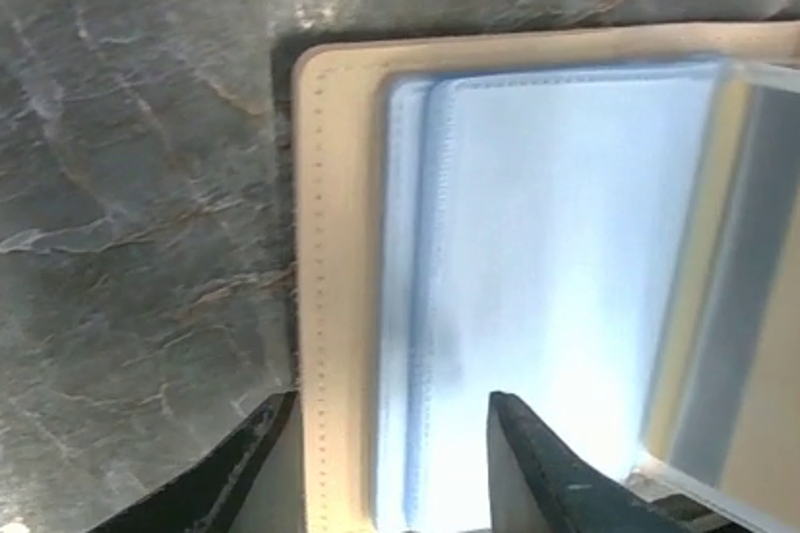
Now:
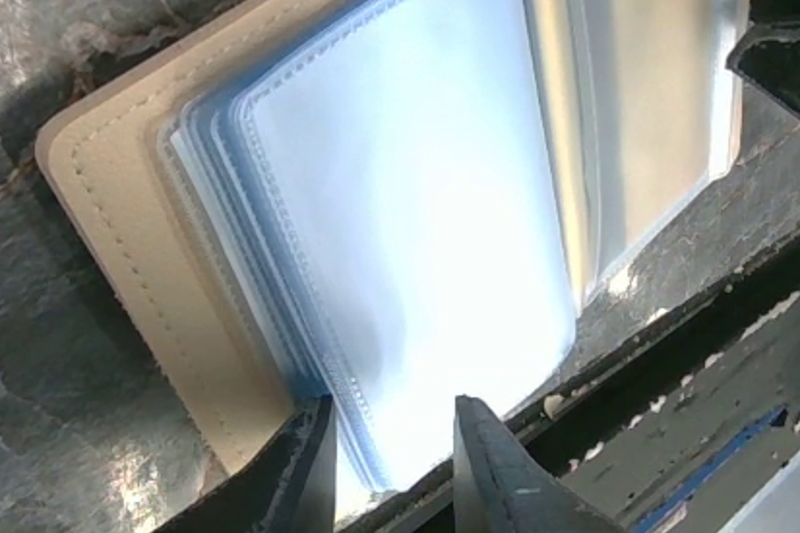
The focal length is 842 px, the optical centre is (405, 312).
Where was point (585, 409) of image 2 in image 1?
out of view
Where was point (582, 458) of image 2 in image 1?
out of view
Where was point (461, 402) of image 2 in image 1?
moved
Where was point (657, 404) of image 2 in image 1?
out of view
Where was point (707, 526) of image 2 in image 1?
out of view
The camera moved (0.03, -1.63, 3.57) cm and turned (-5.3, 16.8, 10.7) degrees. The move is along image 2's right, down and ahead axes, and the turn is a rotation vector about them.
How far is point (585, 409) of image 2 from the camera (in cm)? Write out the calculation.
In image 1: out of view, so can't triangulate
Depth by eye ≈ 26.3 cm
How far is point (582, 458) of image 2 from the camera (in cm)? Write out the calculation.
In image 1: out of view, so can't triangulate
Depth by eye ≈ 25.1 cm
